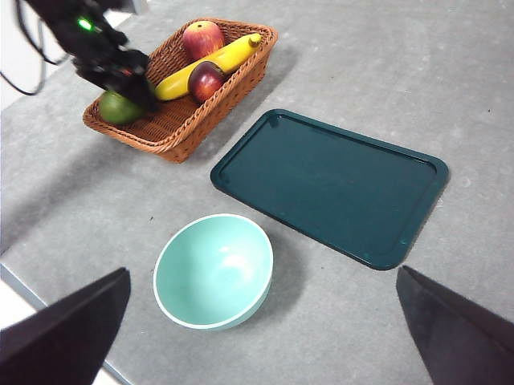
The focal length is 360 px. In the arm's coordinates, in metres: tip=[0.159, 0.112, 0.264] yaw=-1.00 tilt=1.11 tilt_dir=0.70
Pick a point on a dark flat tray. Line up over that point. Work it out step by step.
Dark flat tray: pixel (330, 184)
Spot straight below the gripper: below the image
Gap right in the image: about 0.026 m
Gap up in the image: about 0.242 m
Image right, in the arm's axes = (cos(yaw), sin(yaw)) = (cos(-1.00), sin(-1.00)) = (0.540, -0.841)
Image up, in the arm's axes = (-sin(yaw), cos(yaw)) = (0.841, 0.540)
Move = gap right * image right + gap up * image up = 0.026 * (0.540, -0.841) + 0.242 * (0.841, 0.540) = (0.218, 0.109) m
Target = tip + move = (0.159, 0.112) + (0.218, 0.109) = (0.377, 0.221) m
Length of the move = sqrt(0.218^2 + 0.109^2) = 0.244 m
Lined up to begin with (within 0.02 m)? 0.244 >= 0.02, so no
